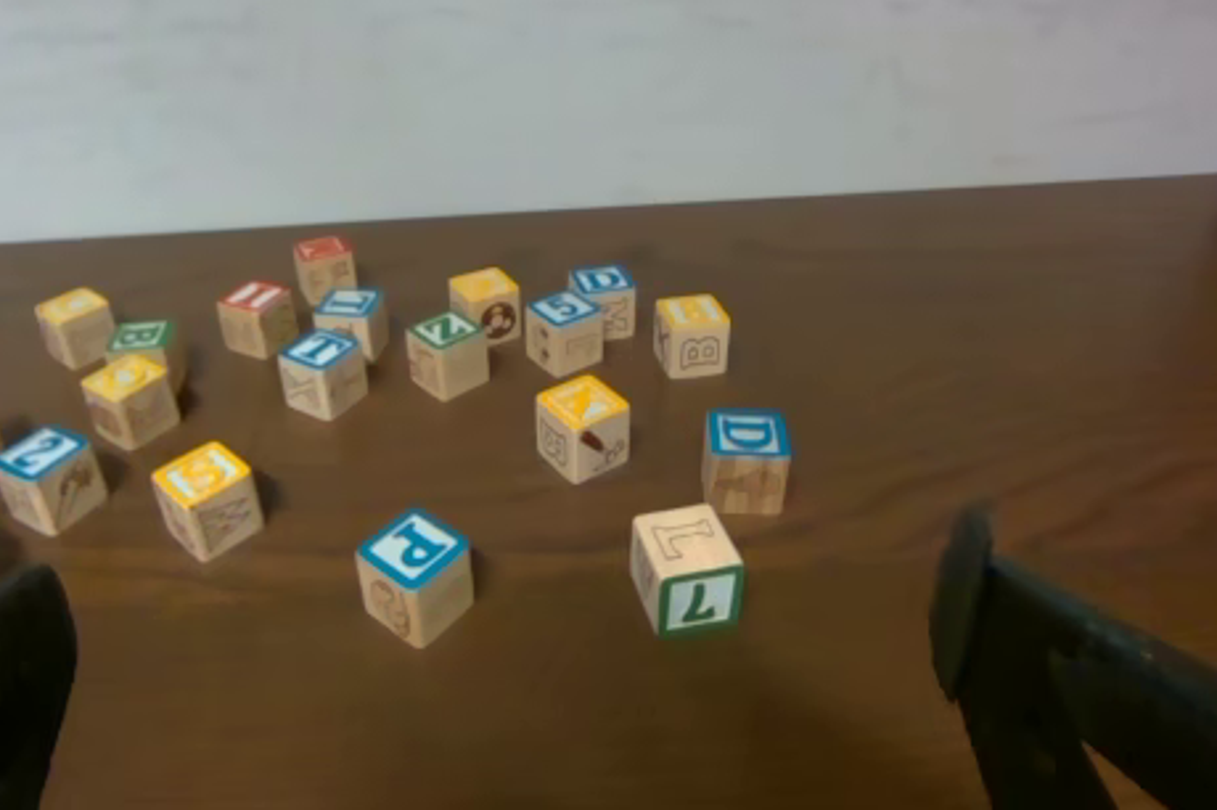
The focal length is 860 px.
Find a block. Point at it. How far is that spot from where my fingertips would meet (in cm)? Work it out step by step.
Where the fingertips would meet: pixel (495, 645), depth: about 9.5 cm
Block: pixel (414, 557), depth: about 29.5 cm
Ahead = object depth - fingertip depth = 29.5 - 9.5 = 20.0 cm
Right of the fingertips: about -2.8 cm
Down from the fingertips: about 4.3 cm
Distance = sqrt(ahead^2 + right^2 + down^2) = sqrt(20.0^2 + (-2.8)^2 + 4.3^2) = 20.6 cm
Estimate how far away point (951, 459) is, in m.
0.374
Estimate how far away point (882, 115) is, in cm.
60.5
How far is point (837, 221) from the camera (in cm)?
59.4
